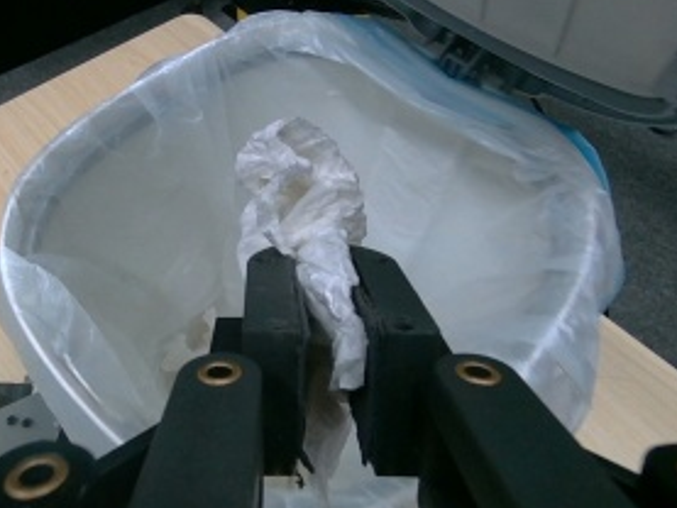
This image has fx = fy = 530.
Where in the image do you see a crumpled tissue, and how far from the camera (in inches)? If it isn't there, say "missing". (x=304, y=211), 5 inches
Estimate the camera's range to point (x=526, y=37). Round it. The camera is separated from point (x=526, y=37) by 8 inches.
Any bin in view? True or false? True
